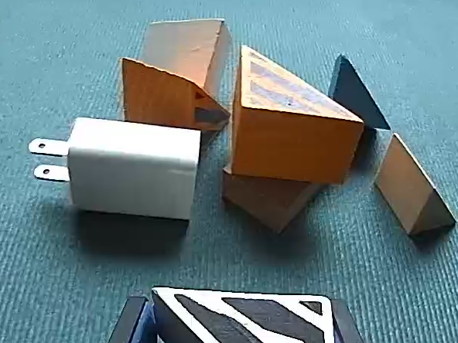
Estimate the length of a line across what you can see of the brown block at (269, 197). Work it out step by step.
True span ~ 1.7 cm
Edge pixels: (263, 226), (273, 179)
Span in the image = sqrt((273 - 263)**2 + (226 - 179)**2) = 48 px
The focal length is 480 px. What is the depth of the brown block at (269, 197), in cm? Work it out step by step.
Distance from the camera = focal length * true span / span in the image = 480 * 1.7 / 48 = 17.0 cm
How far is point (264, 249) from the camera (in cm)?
16.5
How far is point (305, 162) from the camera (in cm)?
16.3
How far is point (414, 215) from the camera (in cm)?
17.1
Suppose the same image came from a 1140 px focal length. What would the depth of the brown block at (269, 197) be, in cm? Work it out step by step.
Distance from the camera = focal length * true span / span in the image = 1140 * 1.7 / 48 = 40.4 cm
